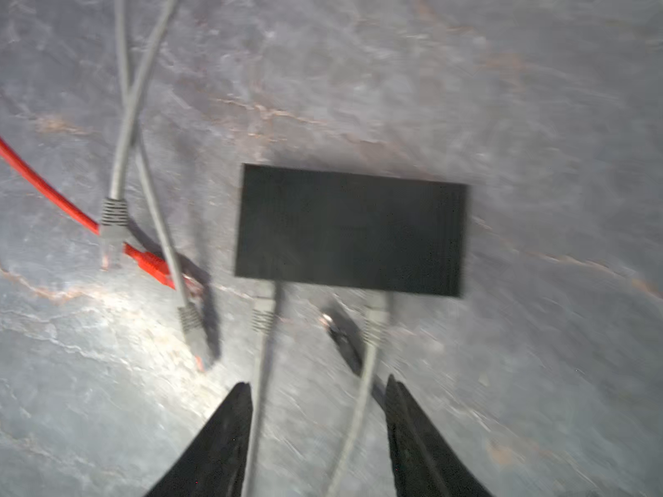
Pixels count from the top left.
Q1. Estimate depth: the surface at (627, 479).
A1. It's roughly 209mm from the lens.

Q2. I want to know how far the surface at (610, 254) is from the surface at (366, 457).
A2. The distance is about 216mm.

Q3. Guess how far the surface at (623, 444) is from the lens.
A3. It's about 209mm away.

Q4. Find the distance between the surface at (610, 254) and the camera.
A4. Close to 207mm.

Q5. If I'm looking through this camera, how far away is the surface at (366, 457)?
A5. It's about 199mm away.

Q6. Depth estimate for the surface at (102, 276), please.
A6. Somewhere near 188mm.

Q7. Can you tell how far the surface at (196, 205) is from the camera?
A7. Approximately 191mm.

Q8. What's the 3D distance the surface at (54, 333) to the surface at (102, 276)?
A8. ~49mm

